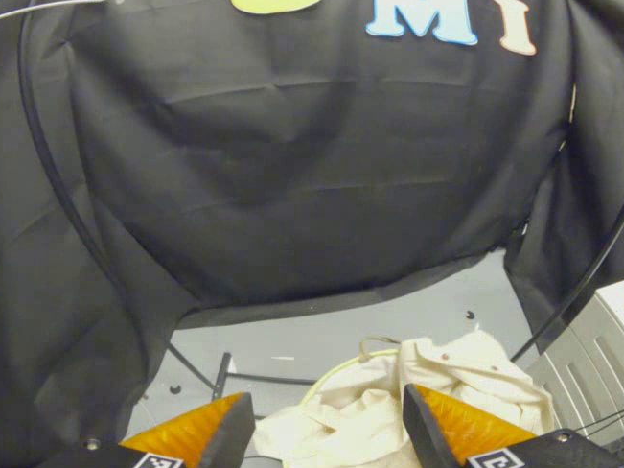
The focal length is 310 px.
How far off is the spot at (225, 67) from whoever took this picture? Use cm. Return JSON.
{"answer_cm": 58.0}
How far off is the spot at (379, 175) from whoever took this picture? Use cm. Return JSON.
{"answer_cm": 75.8}
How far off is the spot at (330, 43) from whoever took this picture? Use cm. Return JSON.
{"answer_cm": 54.9}
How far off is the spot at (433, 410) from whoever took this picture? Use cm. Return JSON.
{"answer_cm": 11.6}
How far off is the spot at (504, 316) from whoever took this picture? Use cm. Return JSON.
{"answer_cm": 101.1}
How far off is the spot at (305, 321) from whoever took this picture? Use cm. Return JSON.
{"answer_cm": 110.8}
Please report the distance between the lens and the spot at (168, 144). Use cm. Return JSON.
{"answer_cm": 68.6}
